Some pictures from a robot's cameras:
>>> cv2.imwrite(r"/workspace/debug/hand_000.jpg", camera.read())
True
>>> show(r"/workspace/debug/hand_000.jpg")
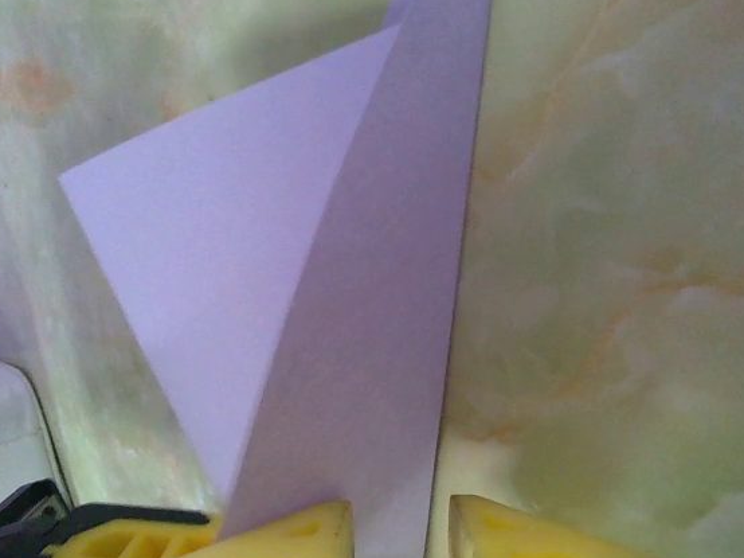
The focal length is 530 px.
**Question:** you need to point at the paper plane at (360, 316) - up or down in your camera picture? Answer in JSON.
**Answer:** {"answer": "up"}

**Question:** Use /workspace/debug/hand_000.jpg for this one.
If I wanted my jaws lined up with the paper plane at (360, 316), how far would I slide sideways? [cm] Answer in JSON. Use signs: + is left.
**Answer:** {"left_cm": 0.7}

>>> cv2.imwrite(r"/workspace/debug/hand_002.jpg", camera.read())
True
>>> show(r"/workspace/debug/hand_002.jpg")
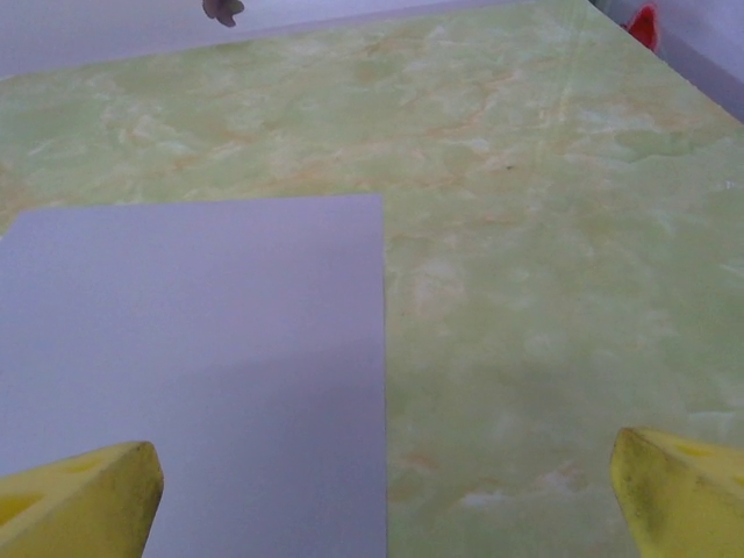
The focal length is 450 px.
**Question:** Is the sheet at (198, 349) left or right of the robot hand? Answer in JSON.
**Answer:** {"answer": "left"}

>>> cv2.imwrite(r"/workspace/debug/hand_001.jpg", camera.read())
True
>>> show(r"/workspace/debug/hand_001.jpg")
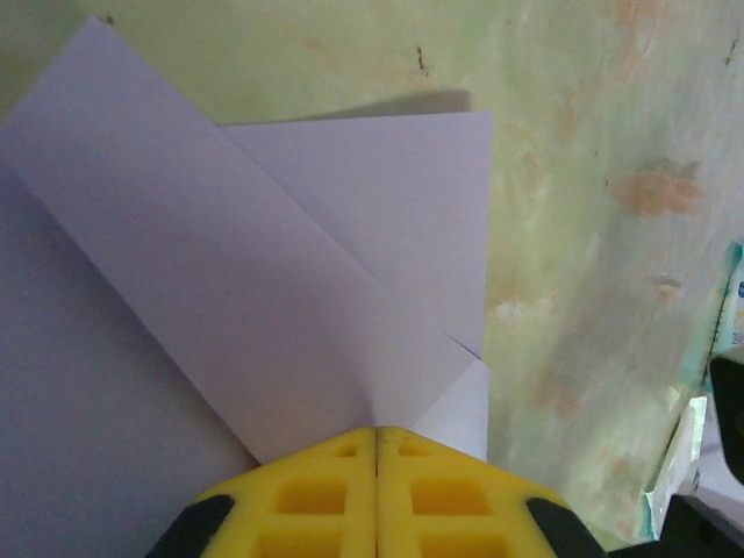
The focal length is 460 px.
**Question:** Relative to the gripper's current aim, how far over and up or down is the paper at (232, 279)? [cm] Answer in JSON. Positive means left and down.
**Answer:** {"left_cm": 2.1, "down_cm": -4.0}

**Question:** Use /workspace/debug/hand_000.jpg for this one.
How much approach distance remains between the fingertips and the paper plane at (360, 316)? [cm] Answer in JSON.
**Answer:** {"answer_cm": 1.9}

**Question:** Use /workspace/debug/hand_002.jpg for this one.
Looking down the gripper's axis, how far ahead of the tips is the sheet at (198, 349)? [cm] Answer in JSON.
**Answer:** {"answer_cm": 8.6}

